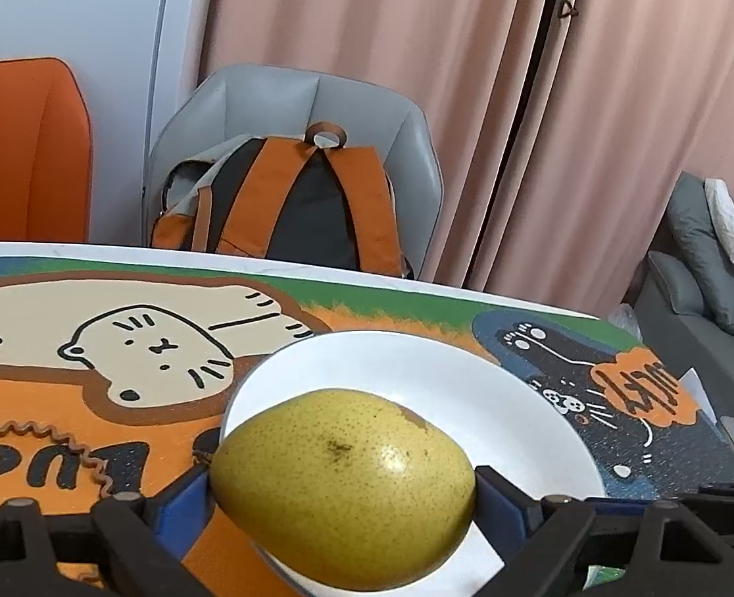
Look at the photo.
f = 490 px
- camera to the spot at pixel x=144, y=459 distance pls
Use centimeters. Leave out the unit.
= 23.1
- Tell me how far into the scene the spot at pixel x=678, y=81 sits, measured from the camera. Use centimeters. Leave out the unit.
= 148.3
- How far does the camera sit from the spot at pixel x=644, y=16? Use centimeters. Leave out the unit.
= 132.0
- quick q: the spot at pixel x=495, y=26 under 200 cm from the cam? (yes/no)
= Yes.
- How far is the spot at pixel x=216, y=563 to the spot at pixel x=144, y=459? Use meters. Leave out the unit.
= 0.074
